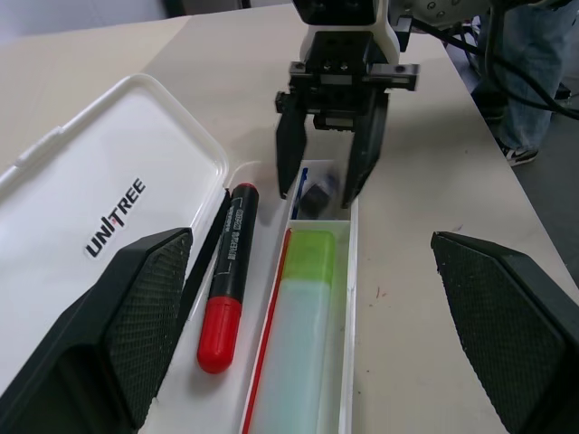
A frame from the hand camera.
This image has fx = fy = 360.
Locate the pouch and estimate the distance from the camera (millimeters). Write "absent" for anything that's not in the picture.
absent
